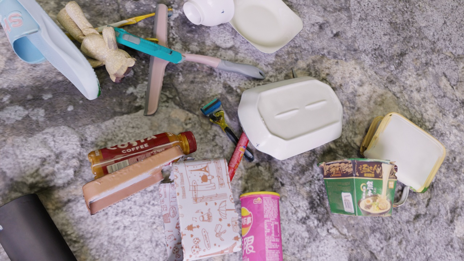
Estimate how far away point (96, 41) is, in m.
0.564
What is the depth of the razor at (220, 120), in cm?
64.6
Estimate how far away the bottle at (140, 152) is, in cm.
56.4
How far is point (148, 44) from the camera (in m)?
0.622
